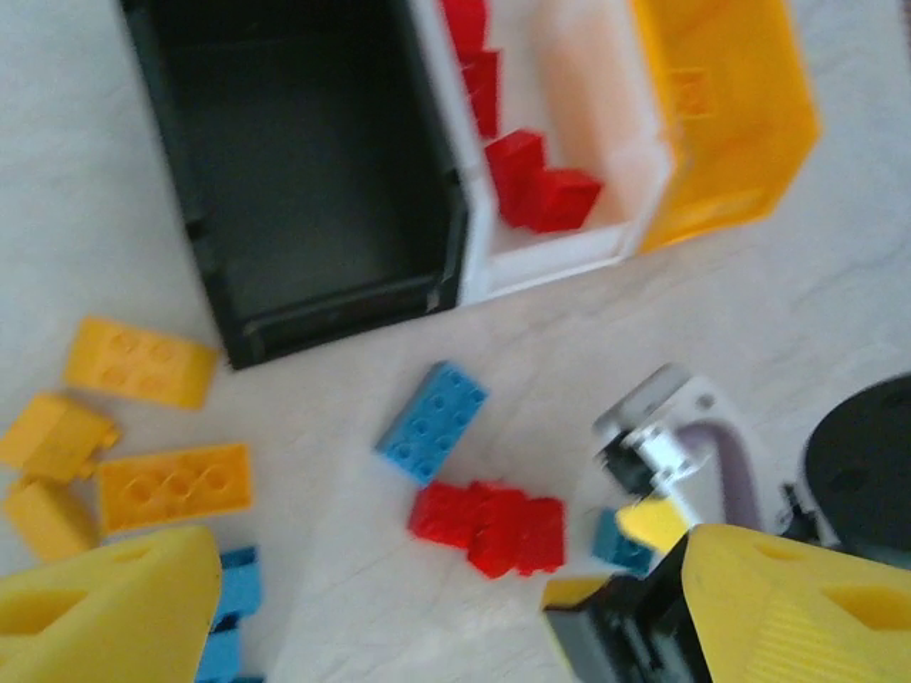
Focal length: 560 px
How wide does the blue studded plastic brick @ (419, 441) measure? 3.3 cm
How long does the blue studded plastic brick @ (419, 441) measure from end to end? 6.0 cm
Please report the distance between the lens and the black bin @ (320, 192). 30.6 cm
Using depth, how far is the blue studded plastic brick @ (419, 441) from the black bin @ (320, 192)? 14.6 cm
